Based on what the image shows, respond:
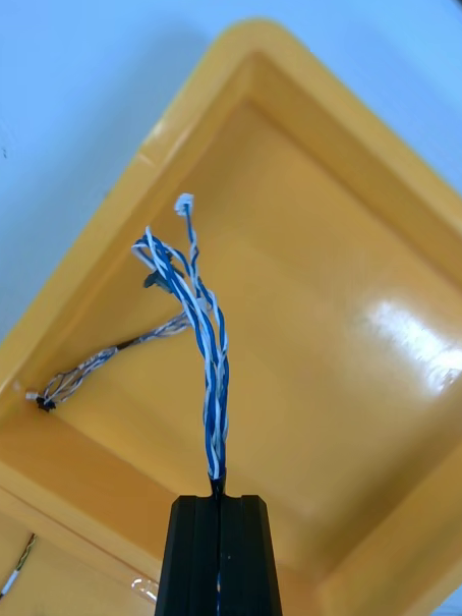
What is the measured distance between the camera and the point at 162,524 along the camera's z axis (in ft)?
0.96

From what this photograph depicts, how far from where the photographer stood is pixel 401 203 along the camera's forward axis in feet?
0.82

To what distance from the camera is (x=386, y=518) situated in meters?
0.34

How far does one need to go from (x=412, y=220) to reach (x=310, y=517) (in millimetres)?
251

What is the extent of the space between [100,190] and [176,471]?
0.730ft

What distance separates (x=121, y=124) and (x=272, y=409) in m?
0.23

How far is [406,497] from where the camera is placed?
338 mm

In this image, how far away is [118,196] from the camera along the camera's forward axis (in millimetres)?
215

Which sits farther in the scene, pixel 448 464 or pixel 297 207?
pixel 448 464

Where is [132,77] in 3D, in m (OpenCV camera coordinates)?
(-0.065, -0.151, 0.262)

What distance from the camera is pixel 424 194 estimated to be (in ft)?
0.74

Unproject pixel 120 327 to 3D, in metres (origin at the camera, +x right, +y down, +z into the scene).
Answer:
(-0.081, 0.014, 0.293)

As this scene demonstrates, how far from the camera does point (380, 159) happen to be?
0.732 ft

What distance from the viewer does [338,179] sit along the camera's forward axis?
0.28 m

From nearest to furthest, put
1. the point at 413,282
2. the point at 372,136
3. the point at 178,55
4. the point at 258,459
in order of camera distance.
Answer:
the point at 372,136 → the point at 178,55 → the point at 413,282 → the point at 258,459

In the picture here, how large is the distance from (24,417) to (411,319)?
11.65 inches

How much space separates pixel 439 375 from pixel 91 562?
28.8 cm

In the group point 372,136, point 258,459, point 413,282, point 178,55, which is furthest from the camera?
point 258,459

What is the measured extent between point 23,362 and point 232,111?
20.7cm

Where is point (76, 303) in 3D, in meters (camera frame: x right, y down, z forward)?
(-0.092, -0.002, 0.237)

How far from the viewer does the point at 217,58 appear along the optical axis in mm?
207

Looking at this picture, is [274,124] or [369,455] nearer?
[274,124]
